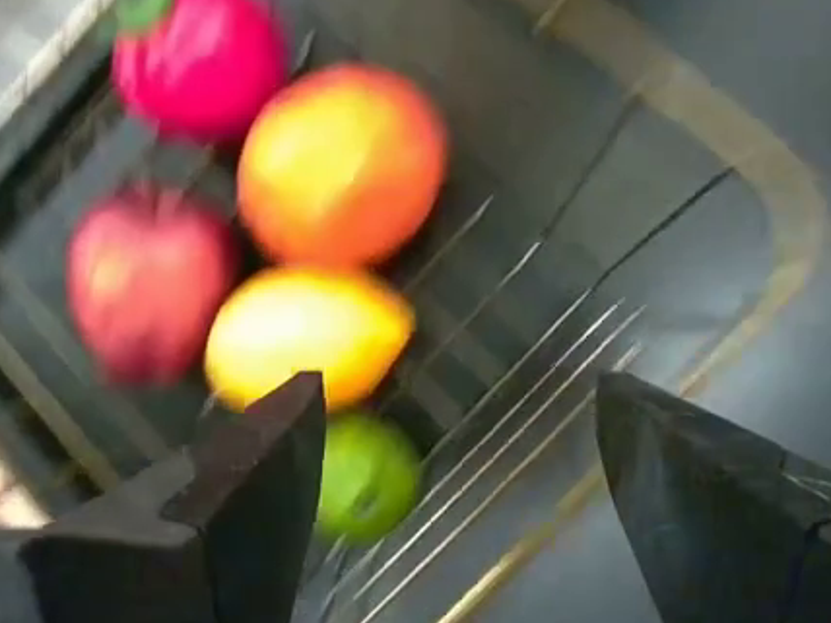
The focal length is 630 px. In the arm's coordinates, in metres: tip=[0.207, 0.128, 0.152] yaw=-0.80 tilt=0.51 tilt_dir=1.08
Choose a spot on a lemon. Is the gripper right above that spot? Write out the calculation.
Lemon: at (309, 332)
Where the gripper would land: (495, 381)
Offset right in the picture ≈ -0.065 m
Offset up in the picture ≈ 0.019 m
Picture right, in the arm's axes = (cos(yaw), sin(yaw)) = (cos(-0.80), sin(-0.80)) = (0.697, -0.717)
Picture up, in the arm's axes = (-sin(yaw), cos(yaw)) = (0.717, 0.697)
Move = offset right × picture right + offset up × picture up = -0.065 × (0.697, -0.717) + 0.019 × (0.717, 0.697) = (-0.032, 0.060) m
New position = tip + move = (0.207, 0.128) + (-0.032, 0.060) = (0.175, 0.188) m
Distance to move = √((-0.032)² + 0.060²) = 0.068 m
Lined up (within 0.02 m)? 0.068 ≥ 0.02, so no
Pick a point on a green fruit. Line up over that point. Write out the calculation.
Green fruit: at (367, 476)
Where the gripper would land: (495, 381)
Offset right in the picture ≈ -0.045 m
Offset up in the picture ≈ -0.033 m
Picture right, in the arm's axes = (cos(yaw), sin(yaw)) = (cos(-0.80), sin(-0.80)) = (0.697, -0.717)
Picture up, in the arm's axes = (-sin(yaw), cos(yaw)) = (0.717, 0.697)
Move = offset right × picture right + offset up × picture up = -0.045 × (0.697, -0.717) + (-0.033) × (0.717, 0.697) = (-0.055, 0.009) m
New position = tip + move = (0.207, 0.128) + (-0.055, 0.009) = (0.152, 0.137) m
Distance to move = √((-0.055)² + 0.009²) = 0.056 m
Lined up to begin with (within 0.02 m)? 0.056 ≥ 0.02, so no
